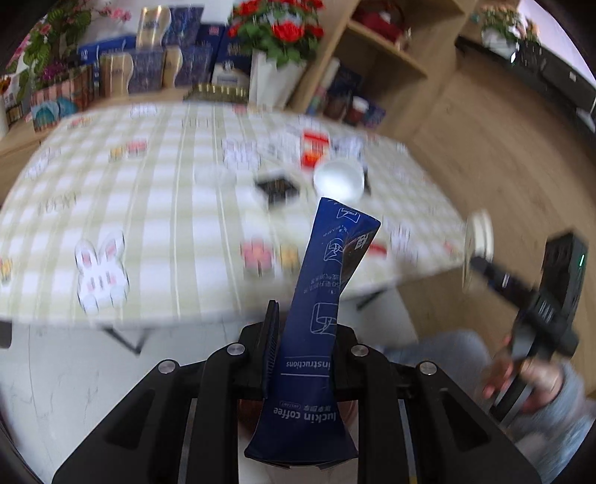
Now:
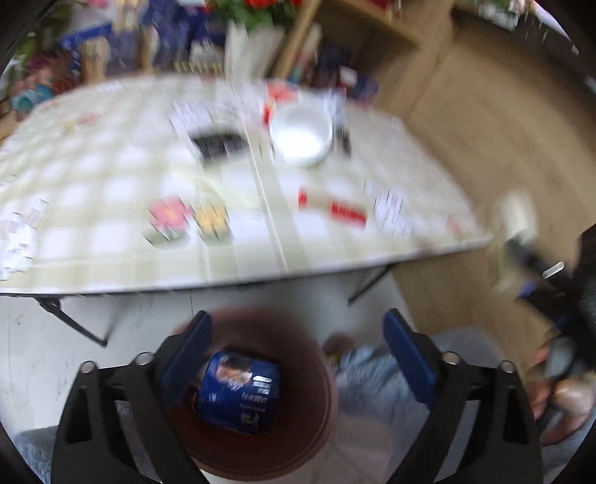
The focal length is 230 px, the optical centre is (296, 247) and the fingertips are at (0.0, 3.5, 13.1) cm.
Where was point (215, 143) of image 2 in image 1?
[278, 191]
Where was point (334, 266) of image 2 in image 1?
[368, 288]
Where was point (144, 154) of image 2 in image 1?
[212, 194]
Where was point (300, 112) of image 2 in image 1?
[338, 166]
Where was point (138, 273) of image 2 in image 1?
[242, 301]
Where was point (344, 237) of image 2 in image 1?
[373, 266]
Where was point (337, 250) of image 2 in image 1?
[369, 276]
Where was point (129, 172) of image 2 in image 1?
[204, 212]
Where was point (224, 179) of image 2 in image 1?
[288, 222]
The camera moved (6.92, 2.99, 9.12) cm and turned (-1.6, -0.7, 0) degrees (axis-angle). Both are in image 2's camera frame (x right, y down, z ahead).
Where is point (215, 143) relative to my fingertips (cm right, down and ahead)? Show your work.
Match in image 1: (278, 191)
Lens distortion: too large to triangulate
Depth ≈ 23.6 cm
Right of the camera ≈ -9.5 cm
Down from the camera ≈ -12.1 cm
Offset = (right, down, depth) - fingertips = (-9.5, -12.1, 23.6) - (0.0, 3.5, 13.1) = (-9.5, -15.6, 10.5) cm
If I closed now, would that point be between the fingertips? no
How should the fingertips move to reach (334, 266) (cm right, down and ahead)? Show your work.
Match in image 1: (368, 288)
Lens distortion: too large to triangulate
Depth ≈ 21.6 cm
Right of the camera = (x - centre x) * depth / focal length = (334 - 296) * 21.6 / 230 = 3.6 cm
Down from the camera = (y - centre y) * depth / focal length = (266 - 247) * 21.6 / 230 = 1.8 cm
Offset = (right, down, depth) - fingertips = (3.6, 1.8, 21.6) - (0.0, 3.5, 13.1) = (3.6, -1.7, 8.5) cm
If I closed now, would that point be between the fingertips? no
